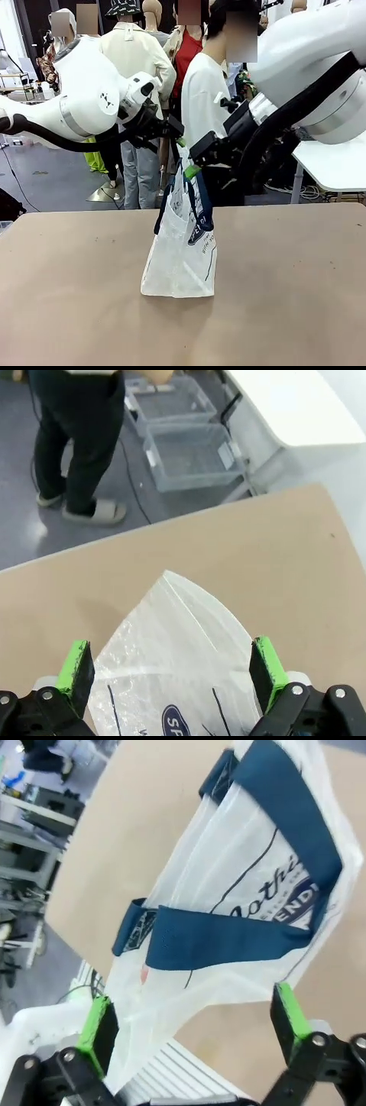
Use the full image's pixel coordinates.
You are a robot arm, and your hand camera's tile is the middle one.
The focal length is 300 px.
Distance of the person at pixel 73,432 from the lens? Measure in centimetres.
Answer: 80.0 centimetres.
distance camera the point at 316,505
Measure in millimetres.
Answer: 643 millimetres.
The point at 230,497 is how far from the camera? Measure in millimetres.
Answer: 1365 millimetres.
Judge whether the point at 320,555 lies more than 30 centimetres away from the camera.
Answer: Yes.
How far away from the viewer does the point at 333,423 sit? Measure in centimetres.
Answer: 84.6 centimetres.
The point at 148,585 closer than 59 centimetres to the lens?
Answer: Yes.
